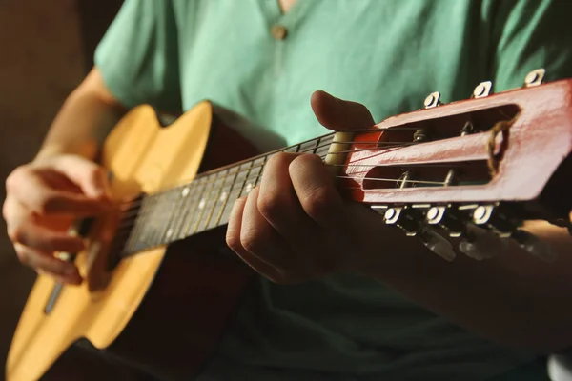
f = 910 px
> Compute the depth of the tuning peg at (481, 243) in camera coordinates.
approx. 50.4 cm
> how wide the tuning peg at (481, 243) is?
approx. 1.8 cm
